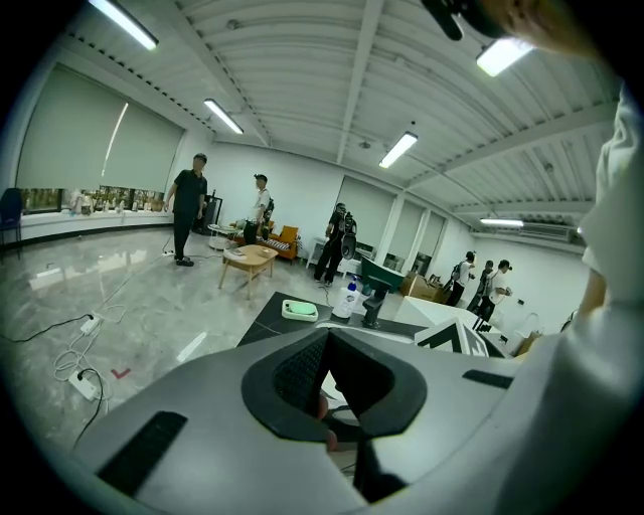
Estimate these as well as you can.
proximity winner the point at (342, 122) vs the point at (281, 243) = point at (342, 122)
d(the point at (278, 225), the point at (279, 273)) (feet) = 5.1
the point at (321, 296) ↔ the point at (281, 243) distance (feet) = 5.2
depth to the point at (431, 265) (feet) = 13.4
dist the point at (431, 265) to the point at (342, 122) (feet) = 14.4
